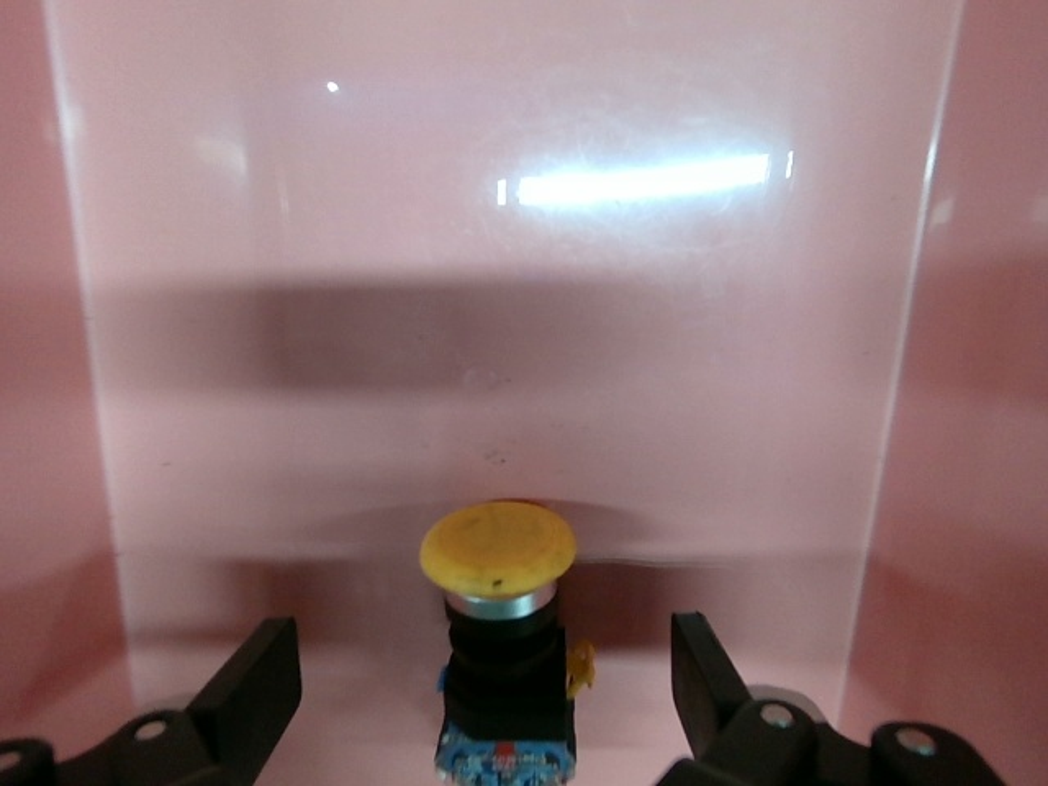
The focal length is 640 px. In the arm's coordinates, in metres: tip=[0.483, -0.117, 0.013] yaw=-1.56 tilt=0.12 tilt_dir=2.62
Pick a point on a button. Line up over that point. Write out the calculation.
Button: at (500, 639)
Where the gripper would land: (486, 626)
Error right in the image: about 0.004 m
Error up in the image: about 0.003 m
Image right, in the arm's axes = (cos(yaw), sin(yaw)) = (cos(-1.56), sin(-1.56)) = (0.011, -1.000)
Image up, in the arm's axes = (-sin(yaw), cos(yaw)) = (1.000, 0.011)
Move = error right * image right + error up * image up = 0.004 * (0.011, -1.000) + 0.003 * (1.000, 0.011) = (0.003, -0.004) m
Goal = tip + move = (0.483, -0.117) + (0.003, -0.004) = (0.486, -0.121) m
Distance to move = sqrt(0.003^2 + (-0.004)^2) = 0.005 m
Lined up before the move (within 0.02 m)? 0.005 < 0.02, so yes
